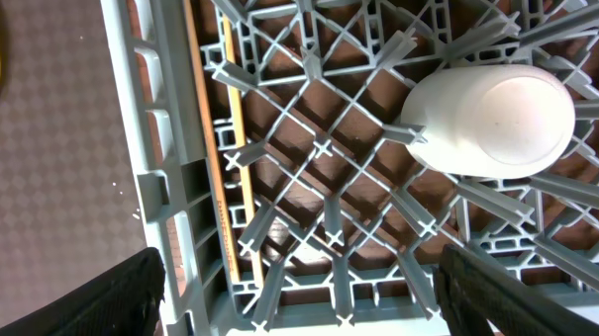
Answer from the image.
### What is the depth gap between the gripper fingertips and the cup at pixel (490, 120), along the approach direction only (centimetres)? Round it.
8cm more.

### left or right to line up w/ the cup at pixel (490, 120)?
For the cup at pixel (490, 120), it's right.

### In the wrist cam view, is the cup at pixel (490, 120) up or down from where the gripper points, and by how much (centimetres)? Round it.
Should be 2cm up.

